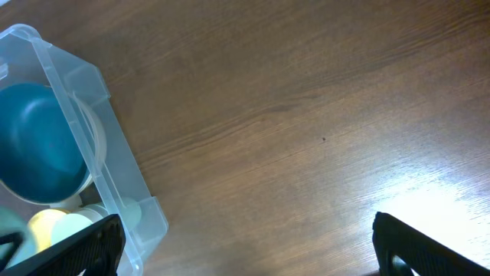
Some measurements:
the container seen at 29,50 lateral position vs fingertips - Left by 316 millimeters
wrist frame vert delta from the tool axis to the container seen at 29,50 - Up by 37 millimeters
